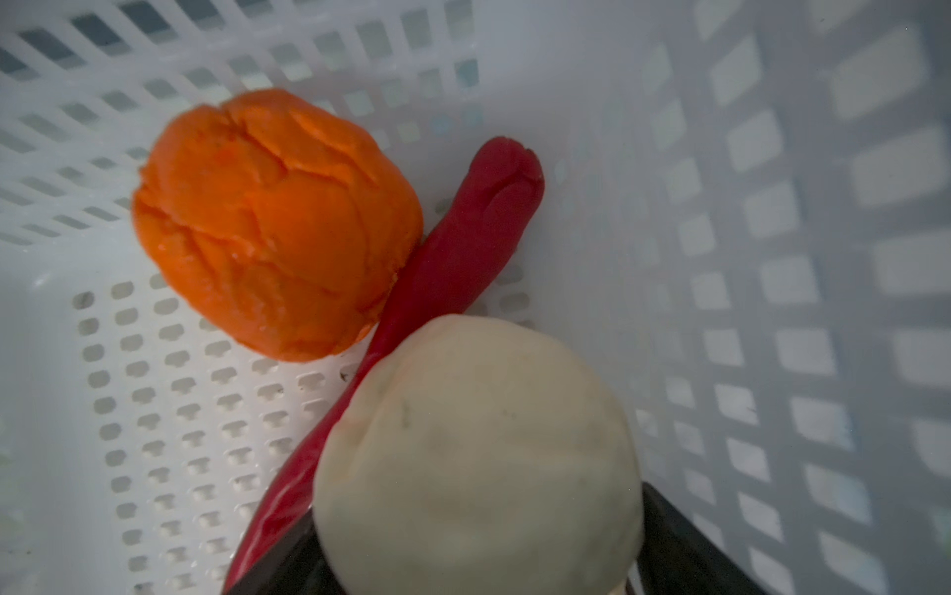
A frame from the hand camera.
Along the gripper's pointing direction, the white basket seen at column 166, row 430 lies ahead of the fingertips by 37mm.
The red chili lies roughly 67mm from the fingertips.
To line the gripper up with the white basket, it needs to move 123mm left.
